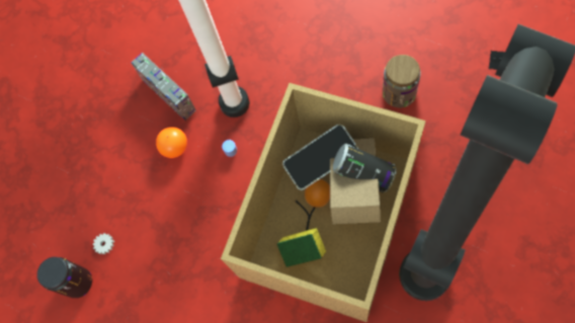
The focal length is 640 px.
How much further from the lens than the can located at [363, 167] is the box located at [164, 86], in m? Answer in a sentence.

Relative to the camera, the box located at [164, 86] is deeper than the can located at [363, 167] by 0.21 m.

Compute the depth of the phone located at [317, 157] in camera coordinates. In m, please. Answer in a sentence.

From the viewpoint of this photo, the phone located at [317, 157] is 1.40 m away.

Please compare the spot at [439, 268] and the spot at [165, 188] and say which is nearer to the camera. Answer in a sentence.

Of the spot at [165, 188] and the spot at [439, 268], the one nearer the lens is the spot at [439, 268].

